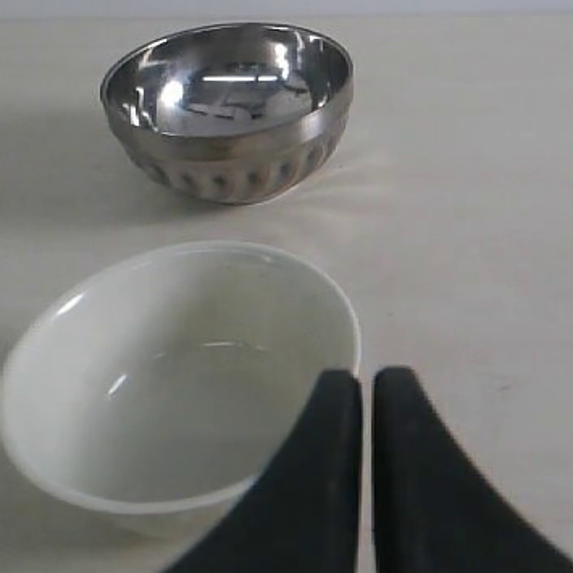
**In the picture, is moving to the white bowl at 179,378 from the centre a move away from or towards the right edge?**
Away from

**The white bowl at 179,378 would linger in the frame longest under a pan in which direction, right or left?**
Left

